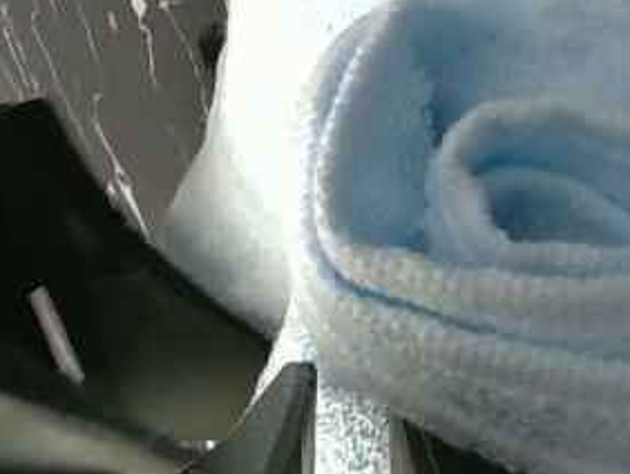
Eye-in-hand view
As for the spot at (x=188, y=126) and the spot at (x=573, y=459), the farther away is the spot at (x=188, y=126).
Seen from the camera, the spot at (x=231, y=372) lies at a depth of 8.6 inches.
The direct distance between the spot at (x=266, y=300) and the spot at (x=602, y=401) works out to 4.8 inches.
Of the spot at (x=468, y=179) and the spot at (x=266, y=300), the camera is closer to the spot at (x=468, y=179).
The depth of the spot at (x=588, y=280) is 3.9 inches.
